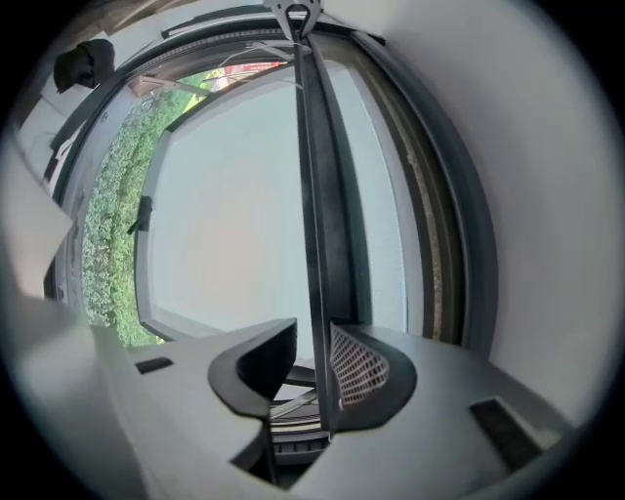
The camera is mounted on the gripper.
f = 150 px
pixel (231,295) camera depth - 27.5 cm
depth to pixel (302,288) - 25.1 cm
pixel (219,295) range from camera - 28.0 cm
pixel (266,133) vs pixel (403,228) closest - pixel (403,228)
